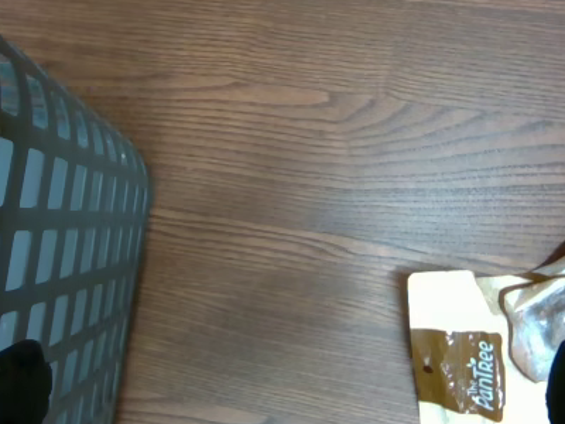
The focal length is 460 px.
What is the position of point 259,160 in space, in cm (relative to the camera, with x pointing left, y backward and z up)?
(2.1, -40.6, 4.6)

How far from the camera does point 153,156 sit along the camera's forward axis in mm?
415

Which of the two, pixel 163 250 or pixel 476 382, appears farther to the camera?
pixel 163 250

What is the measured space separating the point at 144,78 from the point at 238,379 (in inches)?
11.17

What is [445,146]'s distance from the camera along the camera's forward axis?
15.38 inches

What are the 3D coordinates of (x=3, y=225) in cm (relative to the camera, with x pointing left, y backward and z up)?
(11.0, -17.9, -0.5)

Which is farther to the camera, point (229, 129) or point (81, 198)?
point (229, 129)

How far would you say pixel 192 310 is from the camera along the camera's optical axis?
0.407 m

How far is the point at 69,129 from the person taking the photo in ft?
0.752

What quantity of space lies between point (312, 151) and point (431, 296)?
0.154 metres

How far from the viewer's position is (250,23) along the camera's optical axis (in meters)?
0.411

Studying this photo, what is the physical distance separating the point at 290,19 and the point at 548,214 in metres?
0.277

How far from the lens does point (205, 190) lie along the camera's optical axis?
409 millimetres

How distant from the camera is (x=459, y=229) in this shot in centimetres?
38.7

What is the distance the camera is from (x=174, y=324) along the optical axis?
1.341 feet

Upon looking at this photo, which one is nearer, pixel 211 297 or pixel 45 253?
pixel 45 253

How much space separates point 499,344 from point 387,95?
0.217 metres

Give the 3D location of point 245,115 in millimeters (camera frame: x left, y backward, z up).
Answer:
(34, -408, 86)

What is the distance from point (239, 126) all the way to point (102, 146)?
0.155m

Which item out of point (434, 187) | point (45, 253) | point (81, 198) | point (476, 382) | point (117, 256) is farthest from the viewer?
point (434, 187)

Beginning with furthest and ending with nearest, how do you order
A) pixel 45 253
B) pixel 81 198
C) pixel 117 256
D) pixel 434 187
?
pixel 434 187
pixel 117 256
pixel 81 198
pixel 45 253

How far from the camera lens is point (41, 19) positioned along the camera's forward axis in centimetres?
43.0

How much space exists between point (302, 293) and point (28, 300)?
0.769 ft
